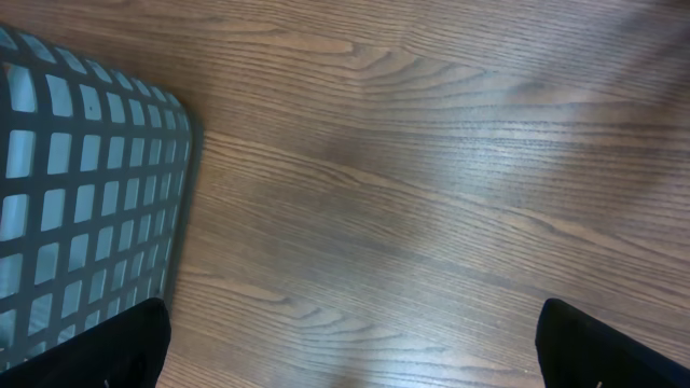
viewer distance to the spot at (383,67) (cm): 35.2
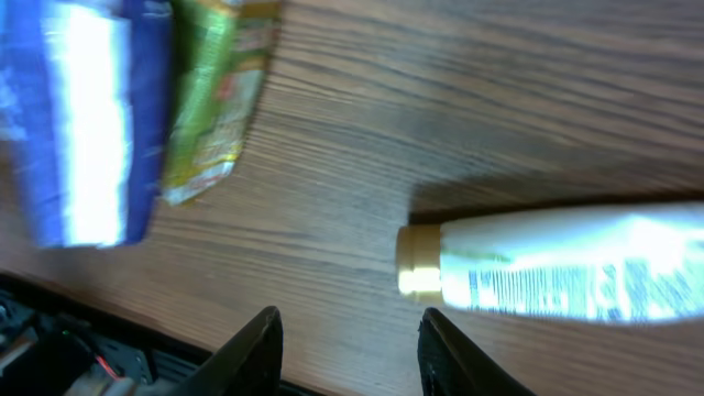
viewer distance to the spot at (658,334) (cm): 22.9
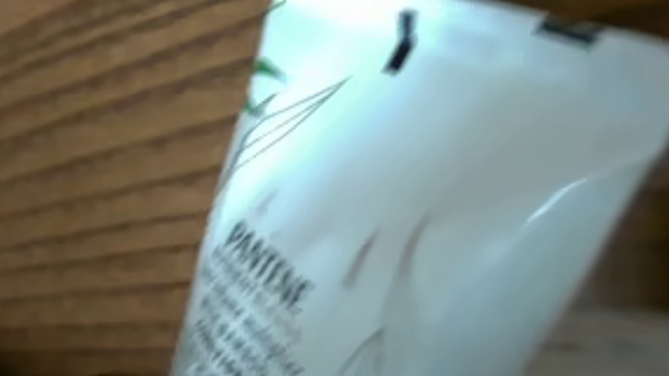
viewer distance to the spot at (296,299) (cm): 9.5
